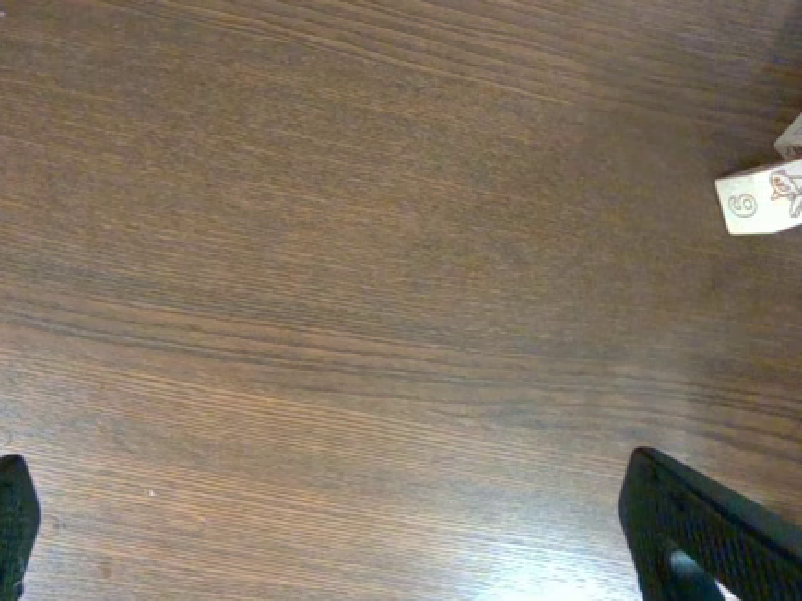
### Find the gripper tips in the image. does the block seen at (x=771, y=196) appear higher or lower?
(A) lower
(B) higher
(B)

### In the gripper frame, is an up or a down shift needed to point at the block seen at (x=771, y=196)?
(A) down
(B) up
(A)

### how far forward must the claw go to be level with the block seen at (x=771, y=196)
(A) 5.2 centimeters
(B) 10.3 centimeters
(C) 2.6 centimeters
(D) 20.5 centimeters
(D)

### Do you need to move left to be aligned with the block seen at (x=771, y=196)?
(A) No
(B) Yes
(A)

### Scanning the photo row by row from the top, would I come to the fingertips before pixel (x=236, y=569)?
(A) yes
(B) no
(A)

